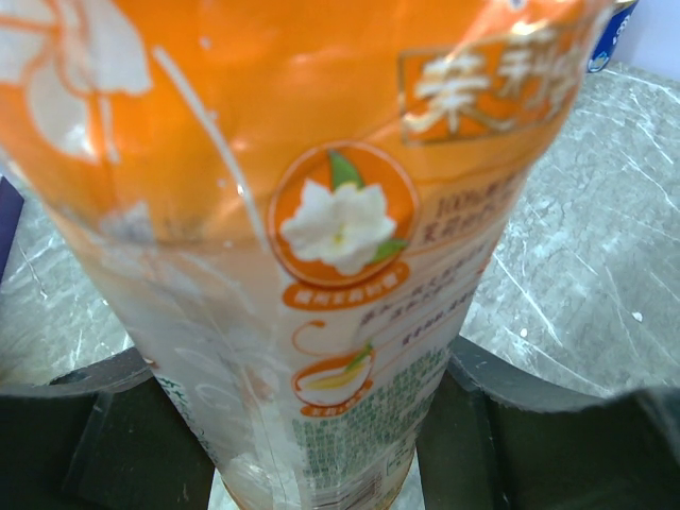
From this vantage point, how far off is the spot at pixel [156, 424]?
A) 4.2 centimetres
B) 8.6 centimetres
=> B)
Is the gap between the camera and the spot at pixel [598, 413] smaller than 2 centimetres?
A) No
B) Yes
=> A)
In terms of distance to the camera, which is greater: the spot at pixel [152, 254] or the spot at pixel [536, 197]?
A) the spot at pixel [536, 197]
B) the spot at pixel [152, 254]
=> A)
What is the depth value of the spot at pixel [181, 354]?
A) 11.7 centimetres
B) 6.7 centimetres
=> B)
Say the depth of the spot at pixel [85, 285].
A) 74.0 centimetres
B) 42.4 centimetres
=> B)
